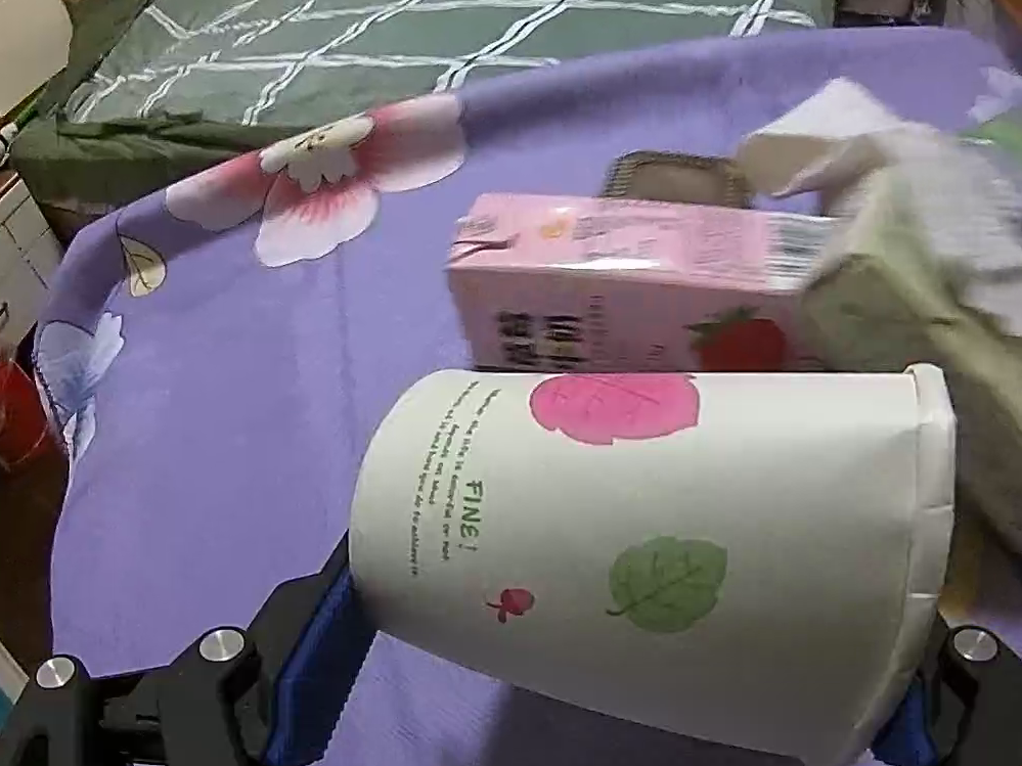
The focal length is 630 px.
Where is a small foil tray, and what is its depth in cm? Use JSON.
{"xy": [675, 175], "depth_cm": 24.4}
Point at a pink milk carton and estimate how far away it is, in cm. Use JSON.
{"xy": [614, 286], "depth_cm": 18.3}
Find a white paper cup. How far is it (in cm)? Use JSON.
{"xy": [655, 534], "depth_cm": 7.2}
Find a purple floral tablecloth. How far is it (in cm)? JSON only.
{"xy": [235, 422], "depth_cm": 21.2}
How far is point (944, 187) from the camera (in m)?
0.153
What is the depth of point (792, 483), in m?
0.067
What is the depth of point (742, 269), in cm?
17.6
